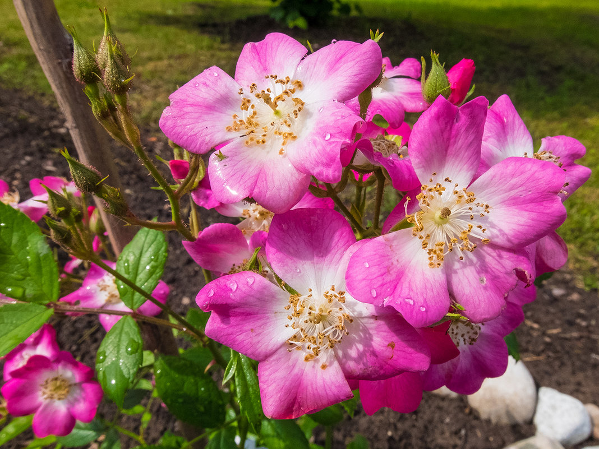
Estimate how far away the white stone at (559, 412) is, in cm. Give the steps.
Edges: (536, 408), (591, 430)
Actual size: about 4.5 cm
Apparent size = sqrt((591 - 536)^2 + (430 - 408)^2) = 59 px
Focal length: about 390 px
Depth = focal length * actual size / apparent size = 390 * 4.5 / 59 = 29.7 cm
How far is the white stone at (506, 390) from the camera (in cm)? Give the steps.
Edges: (481, 418), (529, 372)
Actual size: about 5.2 cm
Apparent size = sqrt((529 - 481)^2 + (418 - 372)^2) = 66 px
Depth = focal length * actual size / apparent size = 390 * 5.2 / 66 = 30.7 cm
